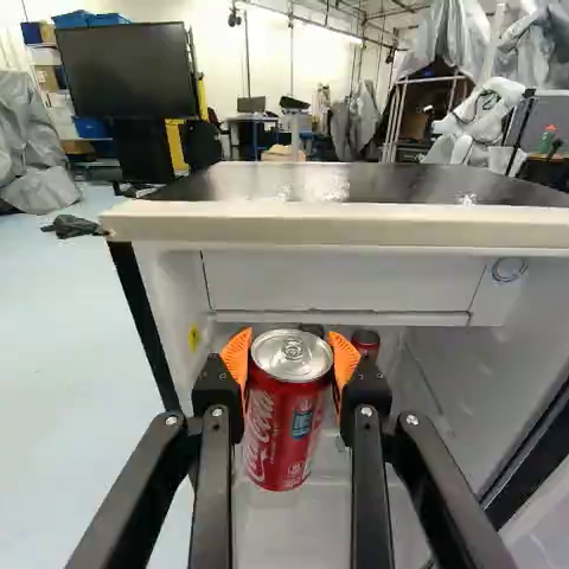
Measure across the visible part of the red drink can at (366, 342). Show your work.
True size ≈ 5.7 cm
Opposite edges: (351, 338), (379, 347)
Apparent size = √((379 − 351)² + (347 − 338)²) = 29 px
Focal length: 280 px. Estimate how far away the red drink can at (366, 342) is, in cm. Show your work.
Depth = focal length × true size ÷ apparent size = 280 × 5.7 ÷ 29 = 55.0 cm
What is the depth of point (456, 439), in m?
0.48
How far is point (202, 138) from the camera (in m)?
4.39
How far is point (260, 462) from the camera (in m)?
0.15
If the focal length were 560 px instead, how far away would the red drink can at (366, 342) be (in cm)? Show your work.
Depth = focal length × true size ÷ apparent size = 560 × 5.7 ÷ 29 = 110.1 cm
